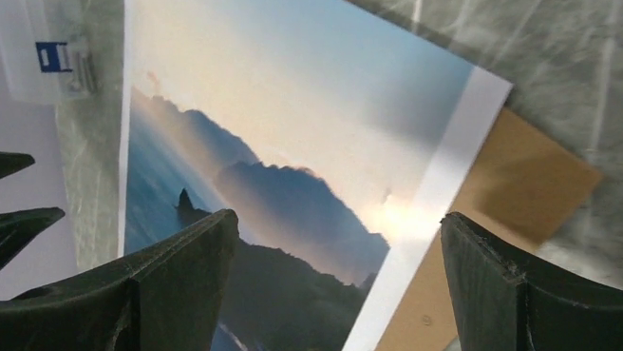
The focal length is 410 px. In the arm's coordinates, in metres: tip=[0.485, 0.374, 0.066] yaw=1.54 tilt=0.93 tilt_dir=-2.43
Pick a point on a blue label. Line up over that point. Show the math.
Blue label: pixel (52, 50)
Where the gripper would land: (413, 191)
Gap right in the image: about -0.352 m
Gap up in the image: about 0.069 m
Image right, in the arm's axes = (cos(yaw), sin(yaw)) = (cos(1.54), sin(1.54)) = (0.031, 1.000)
Image up, in the arm's axes = (-sin(yaw), cos(yaw)) = (-1.000, 0.031)
Move = gap right * image right + gap up * image up = -0.352 * (0.031, 1.000) + 0.069 * (-1.000, 0.031) = (-0.080, -0.350) m
Target = tip + move = (0.485, 0.374) + (-0.080, -0.350) = (0.405, 0.024) m
Length of the move = sqrt((-0.080)^2 + (-0.350)^2) = 0.359 m
Already lined up (within 0.02 m)? 0.359 >= 0.02, so no
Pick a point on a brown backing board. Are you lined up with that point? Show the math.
Brown backing board: pixel (530, 183)
Where the gripper would land: (413, 191)
Gap right in the image: about 0.049 m
Gap up in the image: about 0.013 m
Image right, in the arm's axes = (cos(yaw), sin(yaw)) = (cos(1.54), sin(1.54)) = (0.031, 1.000)
Image up, in the arm's axes = (-sin(yaw), cos(yaw)) = (-1.000, 0.031)
Move = gap right * image right + gap up * image up = 0.049 * (0.031, 1.000) + 0.013 * (-1.000, 0.031) = (-0.011, 0.049) m
Target = tip + move = (0.485, 0.374) + (-0.011, 0.049) = (0.474, 0.423) m
Length of the move = sqrt((-0.011)^2 + 0.049^2) = 0.050 m
Lined up (within 0.02 m)? 0.050 >= 0.02, so no
